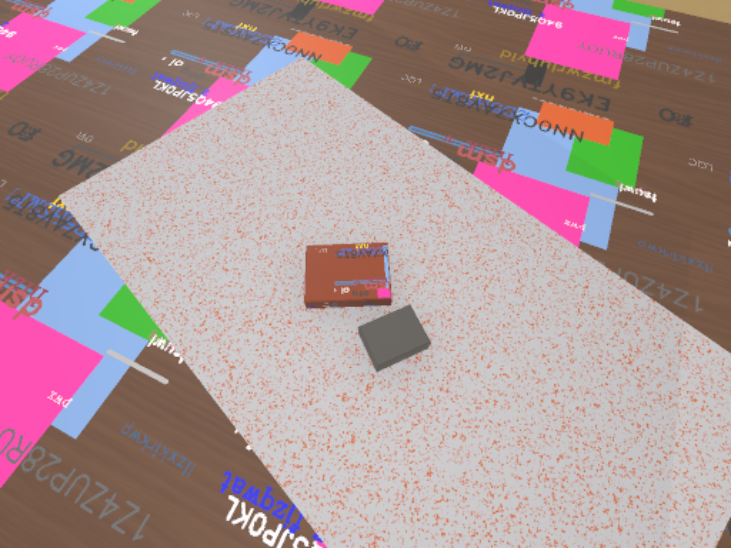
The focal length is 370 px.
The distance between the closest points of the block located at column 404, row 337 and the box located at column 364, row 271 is 0.9 cm.
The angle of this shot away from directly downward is 27°.
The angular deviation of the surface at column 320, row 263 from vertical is 90°.
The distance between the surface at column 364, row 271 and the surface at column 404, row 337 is 5.5 cm.
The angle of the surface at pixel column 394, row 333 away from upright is 90°.
